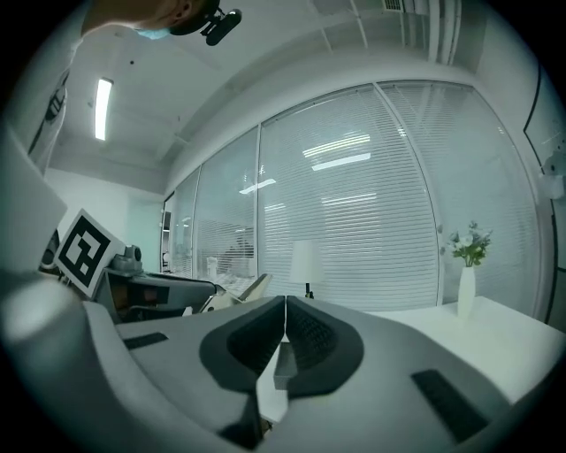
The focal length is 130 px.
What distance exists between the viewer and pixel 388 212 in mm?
568

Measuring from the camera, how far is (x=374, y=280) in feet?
1.857

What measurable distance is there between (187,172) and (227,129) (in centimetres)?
110.5

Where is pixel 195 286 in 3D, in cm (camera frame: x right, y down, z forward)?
(-10.4, 6.8, 13.3)

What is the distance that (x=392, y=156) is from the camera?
566 mm

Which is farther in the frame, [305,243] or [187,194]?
[187,194]

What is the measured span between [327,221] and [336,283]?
342 millimetres

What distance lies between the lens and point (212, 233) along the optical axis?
1.257 meters

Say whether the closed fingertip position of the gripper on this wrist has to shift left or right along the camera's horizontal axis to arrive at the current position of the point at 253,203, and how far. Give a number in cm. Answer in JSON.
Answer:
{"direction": "left", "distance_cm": 23.4}

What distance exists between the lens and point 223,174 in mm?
1297

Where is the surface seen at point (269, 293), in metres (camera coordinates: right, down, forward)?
(-0.103, 0.442, 0.856)

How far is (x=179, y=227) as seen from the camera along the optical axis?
70.11 inches

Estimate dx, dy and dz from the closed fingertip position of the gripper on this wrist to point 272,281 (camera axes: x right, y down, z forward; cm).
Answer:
(-7.0, 30.2, 74.7)

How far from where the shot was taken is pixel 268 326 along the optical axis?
76 millimetres

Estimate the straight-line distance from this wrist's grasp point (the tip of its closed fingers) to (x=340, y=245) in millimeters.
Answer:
645

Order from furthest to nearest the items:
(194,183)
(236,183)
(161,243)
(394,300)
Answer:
(161,243) > (194,183) > (236,183) > (394,300)

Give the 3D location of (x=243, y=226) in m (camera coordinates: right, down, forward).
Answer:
(-0.325, -0.021, 1.038)

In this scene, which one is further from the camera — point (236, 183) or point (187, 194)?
point (187, 194)

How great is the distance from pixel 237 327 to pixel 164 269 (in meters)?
3.164

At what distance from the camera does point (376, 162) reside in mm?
612

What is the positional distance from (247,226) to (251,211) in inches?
5.07

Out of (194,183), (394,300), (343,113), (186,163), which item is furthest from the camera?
(186,163)

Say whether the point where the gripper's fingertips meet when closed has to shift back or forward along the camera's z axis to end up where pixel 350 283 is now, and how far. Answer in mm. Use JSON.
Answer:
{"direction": "forward", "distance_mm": 516}

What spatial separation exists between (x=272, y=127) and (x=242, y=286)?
1.385 m

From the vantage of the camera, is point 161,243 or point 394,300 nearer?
point 394,300

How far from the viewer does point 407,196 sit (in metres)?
0.521

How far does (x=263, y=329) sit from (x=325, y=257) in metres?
0.685
